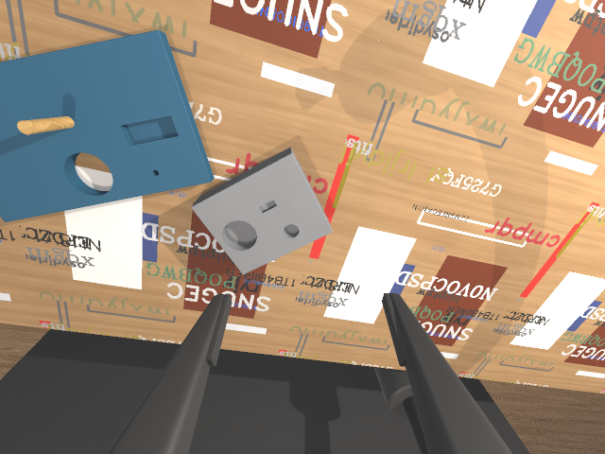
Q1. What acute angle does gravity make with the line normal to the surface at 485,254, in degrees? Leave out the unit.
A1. 0

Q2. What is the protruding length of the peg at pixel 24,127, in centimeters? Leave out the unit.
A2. 4

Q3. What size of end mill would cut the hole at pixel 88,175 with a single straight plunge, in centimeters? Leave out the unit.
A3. 4

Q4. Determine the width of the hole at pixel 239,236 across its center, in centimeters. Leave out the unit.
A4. 3

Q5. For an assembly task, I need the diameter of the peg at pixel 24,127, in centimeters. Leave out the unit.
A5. 1

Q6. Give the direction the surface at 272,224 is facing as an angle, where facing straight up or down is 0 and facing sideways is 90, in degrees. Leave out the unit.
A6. 0

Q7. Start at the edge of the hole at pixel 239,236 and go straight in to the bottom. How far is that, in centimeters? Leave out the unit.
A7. 1

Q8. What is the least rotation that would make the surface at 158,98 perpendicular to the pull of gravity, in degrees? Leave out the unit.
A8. 0

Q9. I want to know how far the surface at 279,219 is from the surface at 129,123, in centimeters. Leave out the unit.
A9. 15

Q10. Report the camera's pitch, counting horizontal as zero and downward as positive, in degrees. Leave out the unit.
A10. 63

